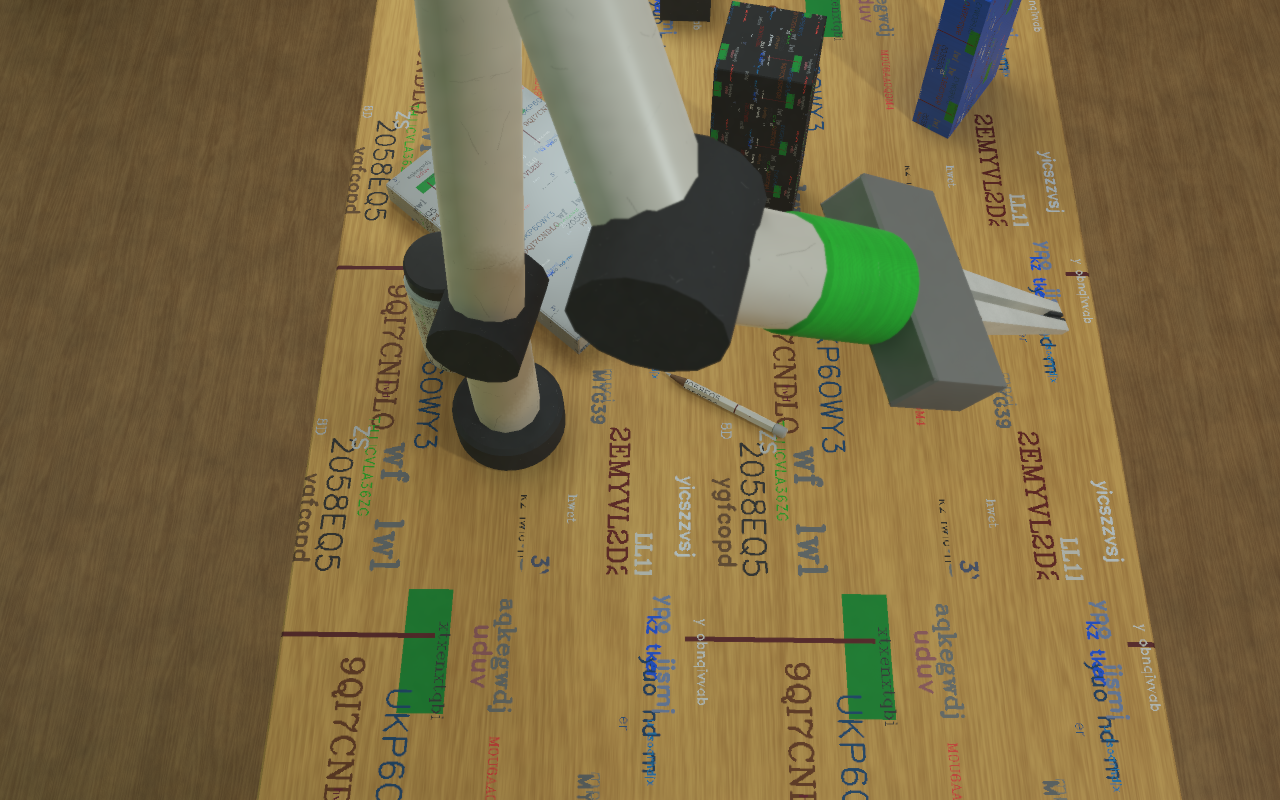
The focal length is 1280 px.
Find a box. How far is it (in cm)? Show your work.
Position in the image: (767, 92)
Edge pixels: (712, 98), (810, 114)
Size in pixels = √((810 - 712)² + (114 - 98)²) = 99 px
Physical size ≈ 7.5 cm
Depth = focal length × physical size / size in pixels = 1280 × 7.5 / 99 = 97.0 cm
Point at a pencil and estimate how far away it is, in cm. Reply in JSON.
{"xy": [731, 406], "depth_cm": 104.0}
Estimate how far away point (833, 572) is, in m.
0.982
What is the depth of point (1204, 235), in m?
2.019
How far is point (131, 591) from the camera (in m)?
1.756
